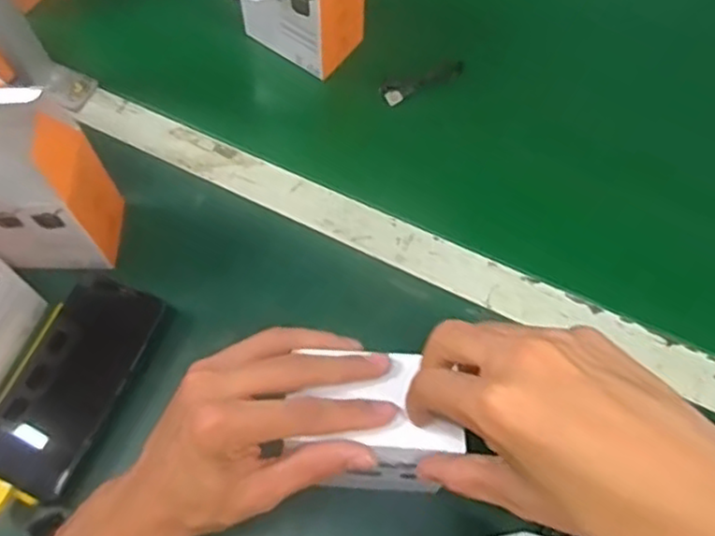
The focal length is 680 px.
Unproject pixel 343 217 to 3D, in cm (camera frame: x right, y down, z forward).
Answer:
(-1.2, -4.2, 55.8)

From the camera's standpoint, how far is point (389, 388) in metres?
0.38

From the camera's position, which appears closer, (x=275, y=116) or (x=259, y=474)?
(x=259, y=474)

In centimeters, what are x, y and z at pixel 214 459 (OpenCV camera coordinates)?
(-7.3, 9.6, 34.3)

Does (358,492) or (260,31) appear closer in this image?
(358,492)

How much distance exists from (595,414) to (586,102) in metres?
0.37

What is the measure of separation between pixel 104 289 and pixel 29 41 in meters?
0.24

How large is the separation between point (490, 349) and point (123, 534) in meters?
0.22

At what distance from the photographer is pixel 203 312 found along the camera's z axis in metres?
0.52

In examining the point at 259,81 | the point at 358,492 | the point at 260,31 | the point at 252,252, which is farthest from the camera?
the point at 259,81

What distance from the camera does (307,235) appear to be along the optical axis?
1.814ft

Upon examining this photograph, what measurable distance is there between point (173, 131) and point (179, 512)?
343mm

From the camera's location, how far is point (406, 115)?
0.67 m

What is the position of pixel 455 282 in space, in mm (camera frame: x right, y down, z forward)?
(73, 11, 538)

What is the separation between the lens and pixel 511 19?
2.006ft

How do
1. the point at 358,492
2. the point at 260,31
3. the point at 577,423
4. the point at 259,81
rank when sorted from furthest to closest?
the point at 259,81
the point at 260,31
the point at 358,492
the point at 577,423

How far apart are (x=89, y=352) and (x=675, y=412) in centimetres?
43.5

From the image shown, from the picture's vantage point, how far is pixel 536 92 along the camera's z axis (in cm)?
60.9

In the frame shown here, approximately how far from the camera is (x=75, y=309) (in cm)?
53.9

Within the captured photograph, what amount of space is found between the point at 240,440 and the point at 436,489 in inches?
7.11

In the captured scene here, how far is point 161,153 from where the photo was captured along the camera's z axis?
0.59 metres

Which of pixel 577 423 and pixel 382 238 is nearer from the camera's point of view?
pixel 577 423

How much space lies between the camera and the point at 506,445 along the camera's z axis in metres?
0.29
